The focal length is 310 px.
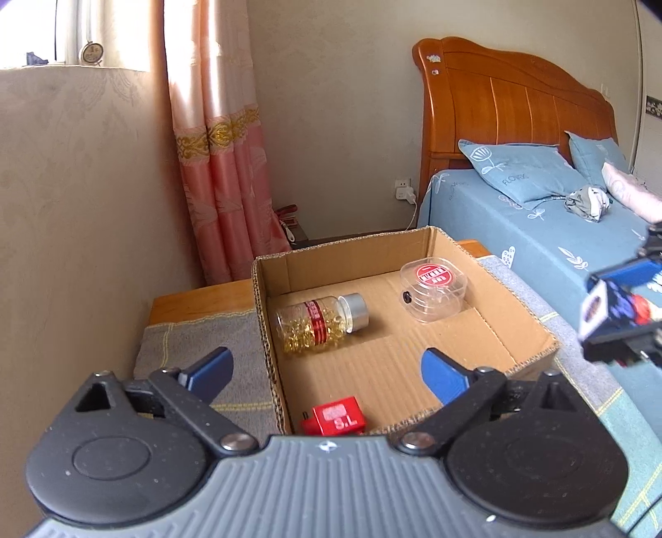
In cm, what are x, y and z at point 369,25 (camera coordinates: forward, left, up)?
(97.0, -17.1, 107.0)

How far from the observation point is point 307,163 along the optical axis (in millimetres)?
1296

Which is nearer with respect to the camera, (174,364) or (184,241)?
(174,364)

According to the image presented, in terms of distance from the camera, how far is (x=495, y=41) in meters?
1.04

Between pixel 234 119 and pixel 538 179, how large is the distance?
115.4cm

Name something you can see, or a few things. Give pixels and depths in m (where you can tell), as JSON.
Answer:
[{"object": "pink curtain", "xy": [224, 174], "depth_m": 0.595}, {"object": "open cardboard box", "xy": [513, 331], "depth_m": 0.285}, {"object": "red label", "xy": [434, 275], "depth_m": 0.351}, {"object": "grey-green cloth", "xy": [199, 356]}, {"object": "small red box", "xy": [335, 422], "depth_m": 0.223}]

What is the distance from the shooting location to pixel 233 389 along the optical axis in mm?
287

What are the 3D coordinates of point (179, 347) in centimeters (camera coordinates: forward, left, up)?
(33.8, 18.1, -8.3)

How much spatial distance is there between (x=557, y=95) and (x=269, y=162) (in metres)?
1.65

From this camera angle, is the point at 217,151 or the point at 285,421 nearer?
the point at 285,421

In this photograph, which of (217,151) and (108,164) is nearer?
(108,164)

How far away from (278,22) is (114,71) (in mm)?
952

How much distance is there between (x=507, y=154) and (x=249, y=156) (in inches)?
42.09

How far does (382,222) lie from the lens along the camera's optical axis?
1549 mm

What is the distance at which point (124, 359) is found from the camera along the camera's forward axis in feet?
1.00

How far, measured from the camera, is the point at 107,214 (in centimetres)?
31.4

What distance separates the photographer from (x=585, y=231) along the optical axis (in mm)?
779

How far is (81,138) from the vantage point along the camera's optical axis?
0.790 ft
